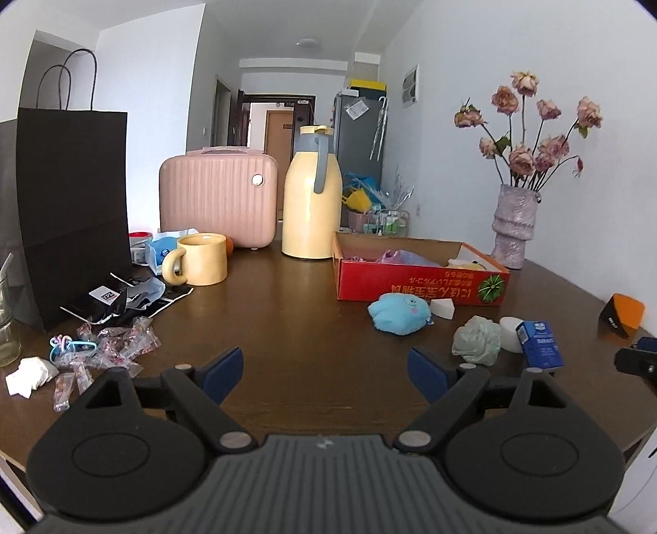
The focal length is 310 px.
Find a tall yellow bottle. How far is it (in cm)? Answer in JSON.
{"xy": [313, 182], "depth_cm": 65.5}
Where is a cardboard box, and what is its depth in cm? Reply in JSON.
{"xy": [359, 280], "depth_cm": 50.1}
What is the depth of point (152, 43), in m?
2.063
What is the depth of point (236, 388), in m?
0.292
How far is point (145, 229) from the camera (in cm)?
271.7
